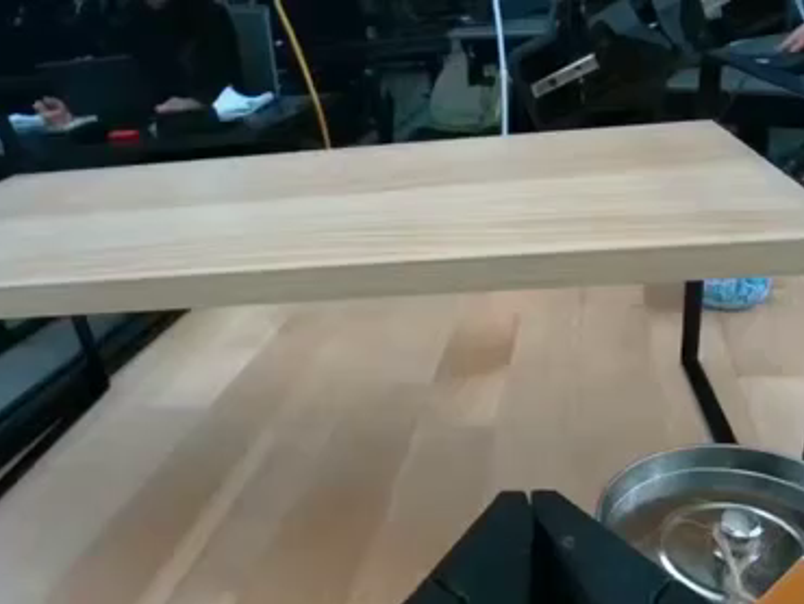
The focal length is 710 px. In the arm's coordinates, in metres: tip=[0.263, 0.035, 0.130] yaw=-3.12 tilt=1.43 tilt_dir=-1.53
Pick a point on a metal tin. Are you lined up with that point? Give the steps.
Metal tin: at (724, 509)
Going straight down, the gripper lands: below the picture
Offset right in the picture ≈ 0.063 m
Offset up in the picture ≈ 0.080 m
Picture right, in the arm's axes = (cos(yaw), sin(yaw)) = (cos(-3.12), sin(-3.12)) = (-1.000, -0.022)
Picture up, in the arm's axes = (-sin(yaw), cos(yaw)) = (0.022, -1.000)
Move = offset right × picture right + offset up × picture up = 0.063 × (-1.000, -0.022) + 0.080 × (0.022, -1.000) = (-0.061, -0.081) m
Target = tip + move = (0.263, 0.035) + (-0.061, -0.081) = (0.202, -0.046) m
Distance to move = √((-0.061)² + (-0.081)²) = 0.101 m
Lined up (within 0.02 m)? 0.101 ≥ 0.02, so no
